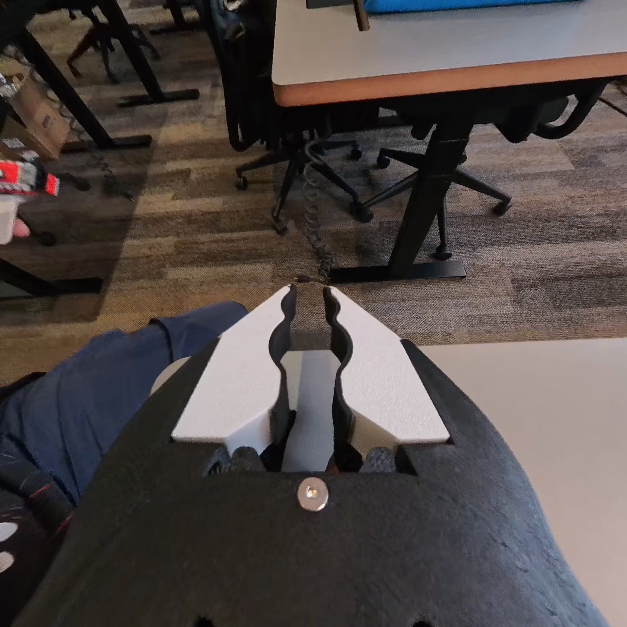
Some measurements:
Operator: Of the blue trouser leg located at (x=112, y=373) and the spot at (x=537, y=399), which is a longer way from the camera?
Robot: the blue trouser leg located at (x=112, y=373)
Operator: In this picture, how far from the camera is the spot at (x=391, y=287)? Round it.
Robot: 44 inches
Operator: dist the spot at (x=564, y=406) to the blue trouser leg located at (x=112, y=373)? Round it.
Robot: 15 inches
